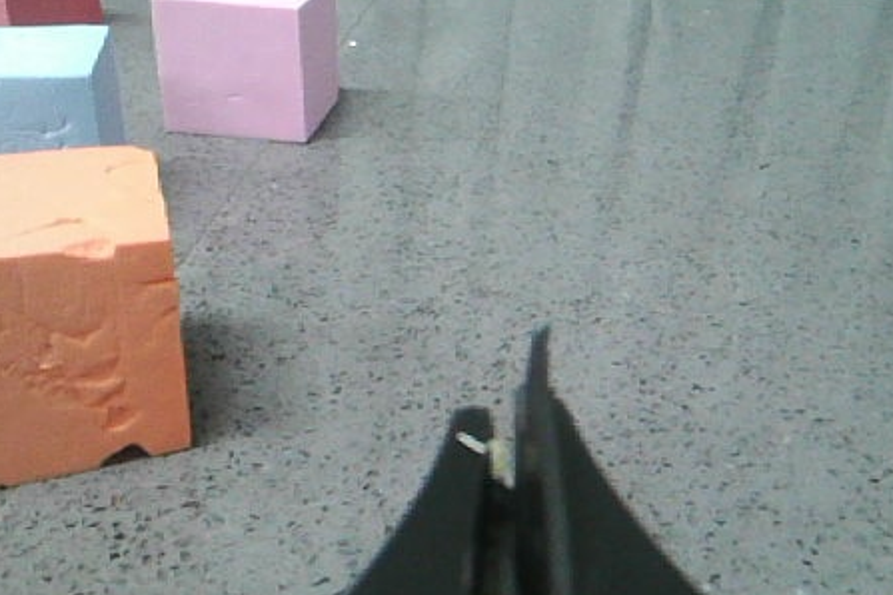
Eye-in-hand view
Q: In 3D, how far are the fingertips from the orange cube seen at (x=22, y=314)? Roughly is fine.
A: I estimate 14 cm.
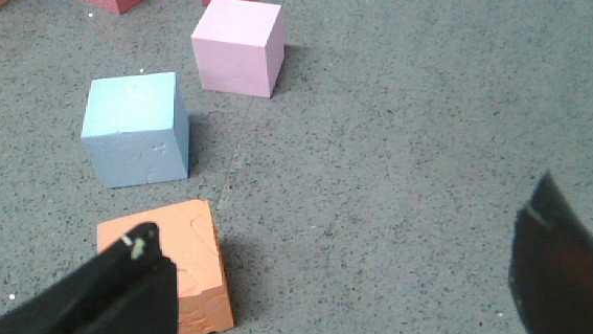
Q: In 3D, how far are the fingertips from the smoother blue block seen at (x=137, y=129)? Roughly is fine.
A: I estimate 27 cm.
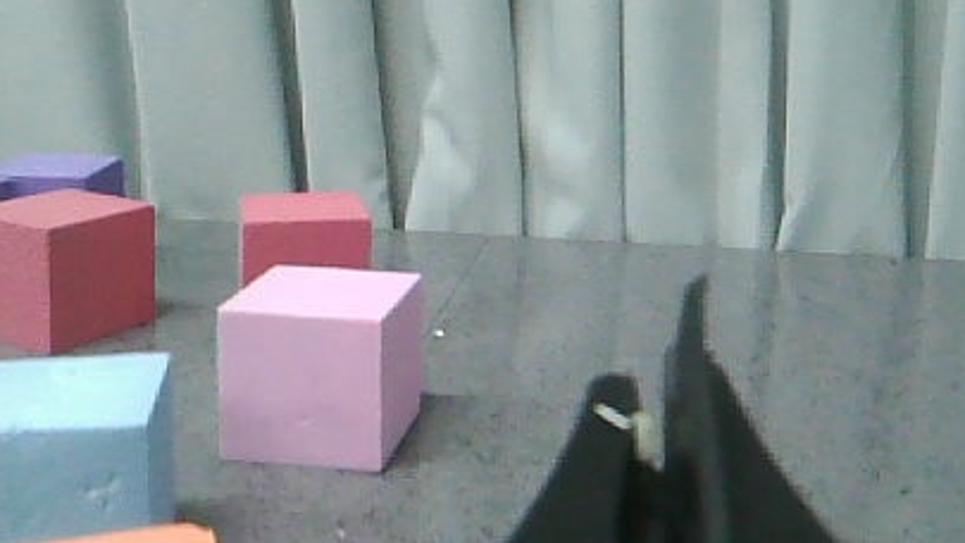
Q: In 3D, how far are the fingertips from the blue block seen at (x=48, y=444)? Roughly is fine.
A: I estimate 29 cm.
